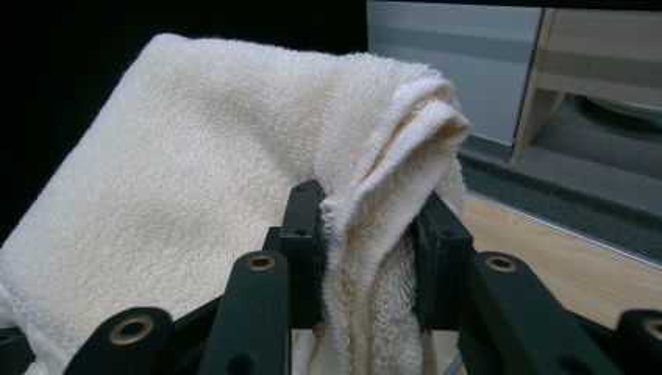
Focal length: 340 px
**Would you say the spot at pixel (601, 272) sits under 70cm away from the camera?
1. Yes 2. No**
1

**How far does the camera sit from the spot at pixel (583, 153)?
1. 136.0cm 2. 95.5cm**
1

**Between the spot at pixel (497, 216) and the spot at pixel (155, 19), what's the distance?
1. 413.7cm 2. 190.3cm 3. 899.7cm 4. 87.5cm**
4

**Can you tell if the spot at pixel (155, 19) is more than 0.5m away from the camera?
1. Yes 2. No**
1

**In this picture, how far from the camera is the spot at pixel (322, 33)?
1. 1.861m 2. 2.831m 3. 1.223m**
3

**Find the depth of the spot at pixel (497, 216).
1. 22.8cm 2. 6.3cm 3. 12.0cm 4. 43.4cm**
4

